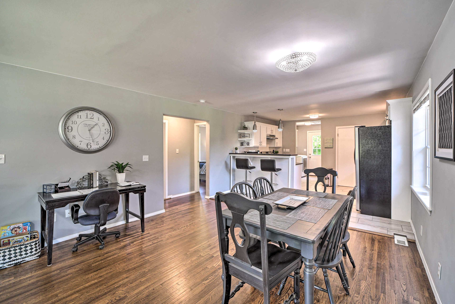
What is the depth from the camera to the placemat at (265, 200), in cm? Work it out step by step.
Edges: (257, 199), (273, 202)
True size across the view ≈ 18.2 cm
Size in the image = sqrt((273 - 257)^2 + (202 - 199)^2) = 16 px
Focal length ≈ 200 px
Distance = focal length * true size / size in the image = 200 * 18.2 / 16 = 227.5 cm
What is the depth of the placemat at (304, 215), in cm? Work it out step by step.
Edges: (286, 215), (328, 210)
True size across the view ≈ 38.6 cm
Size in the image = sqrt((328 - 286)^2 + (215 - 210)^2) = 42 px
Distance = focal length * true size / size in the image = 200 * 38.6 / 42 = 183.8 cm
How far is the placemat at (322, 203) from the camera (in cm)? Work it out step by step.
Edges: (306, 200), (334, 205)
True size across the view ≈ 30.8 cm
Size in the image = sqrt((334 - 306)^2 + (205 - 200)^2) = 28 px
Distance = focal length * true size / size in the image = 200 * 30.8 / 28 = 220.0 cm
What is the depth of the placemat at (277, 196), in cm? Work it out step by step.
Edges: (262, 197), (289, 194)
True size across the view ≈ 33.4 cm
Size in the image = sqrt((289 - 262)^2 + (197 - 194)^2) = 27 px
Distance = focal length * true size / size in the image = 200 * 33.4 / 27 = 247.4 cm
